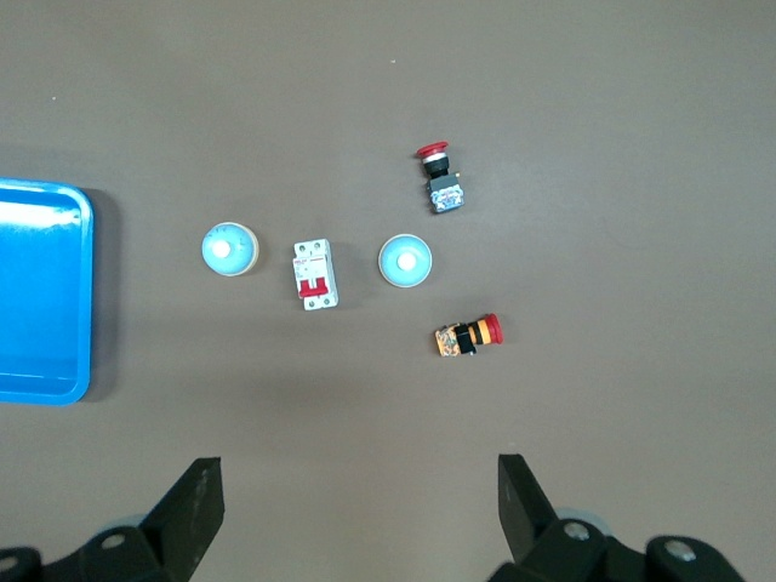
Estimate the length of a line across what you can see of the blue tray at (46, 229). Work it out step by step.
Real size ~ 26.2 cm
Edge pixels: (46, 182), (46, 404)
Apparent size = 404 - 182 = 222 px
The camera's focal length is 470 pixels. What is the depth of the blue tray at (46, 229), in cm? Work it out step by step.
Distance from the camera = focal length * real size / apparent size = 470 * 26.2 / 222 = 55.5 cm
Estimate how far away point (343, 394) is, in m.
0.591
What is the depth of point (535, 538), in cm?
11.2
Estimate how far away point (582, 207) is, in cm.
57.1
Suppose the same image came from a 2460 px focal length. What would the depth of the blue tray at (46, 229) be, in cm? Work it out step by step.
Distance from the camera = focal length * real size / apparent size = 2460 * 26.2 / 222 = 290.3 cm
